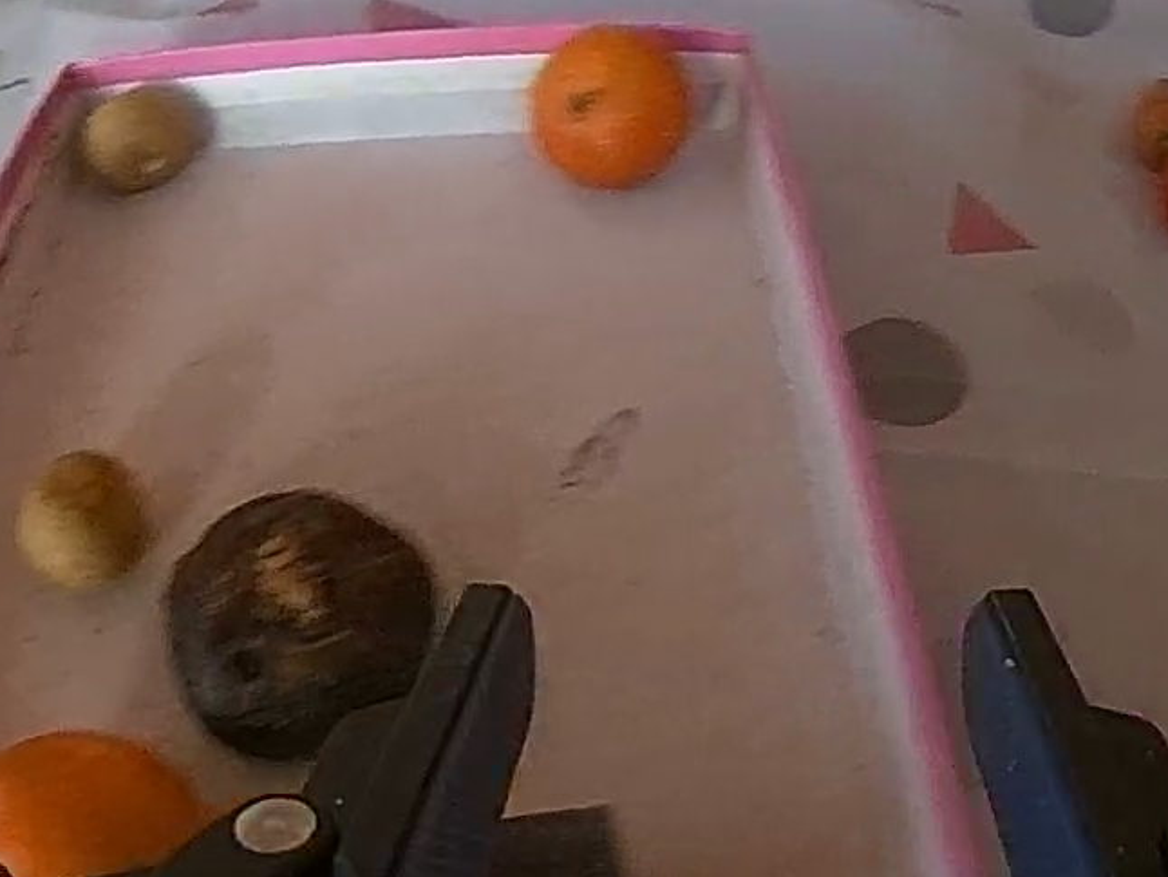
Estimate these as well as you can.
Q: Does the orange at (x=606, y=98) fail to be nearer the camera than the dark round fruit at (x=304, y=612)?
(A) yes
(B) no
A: (A) yes
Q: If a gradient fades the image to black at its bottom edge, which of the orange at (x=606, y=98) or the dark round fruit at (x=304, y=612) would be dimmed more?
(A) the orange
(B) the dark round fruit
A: (B) the dark round fruit
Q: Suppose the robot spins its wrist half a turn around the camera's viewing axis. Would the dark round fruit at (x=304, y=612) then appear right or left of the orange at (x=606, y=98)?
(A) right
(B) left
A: (A) right
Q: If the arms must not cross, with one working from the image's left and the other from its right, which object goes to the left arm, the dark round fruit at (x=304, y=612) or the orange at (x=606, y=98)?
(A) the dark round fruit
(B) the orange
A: (A) the dark round fruit
